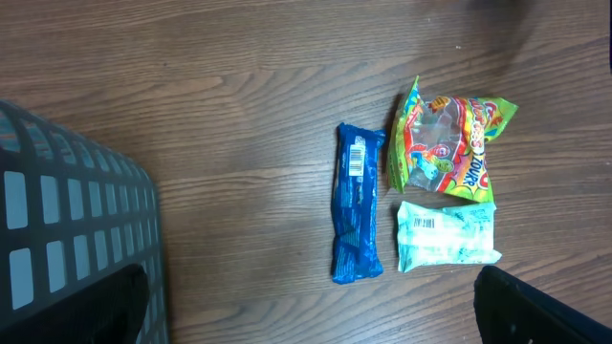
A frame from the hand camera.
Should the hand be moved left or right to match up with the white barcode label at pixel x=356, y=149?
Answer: Right
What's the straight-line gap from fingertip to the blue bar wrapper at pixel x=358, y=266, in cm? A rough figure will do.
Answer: 28 cm
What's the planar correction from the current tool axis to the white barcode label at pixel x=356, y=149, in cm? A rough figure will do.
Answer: Right: 6 cm, down: 6 cm
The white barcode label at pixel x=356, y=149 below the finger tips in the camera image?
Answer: No
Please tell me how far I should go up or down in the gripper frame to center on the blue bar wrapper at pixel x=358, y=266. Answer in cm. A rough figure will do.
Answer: Down: 18 cm
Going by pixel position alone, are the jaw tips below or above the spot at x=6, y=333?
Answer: Above
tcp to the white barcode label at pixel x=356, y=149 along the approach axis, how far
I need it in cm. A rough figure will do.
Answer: 27 cm
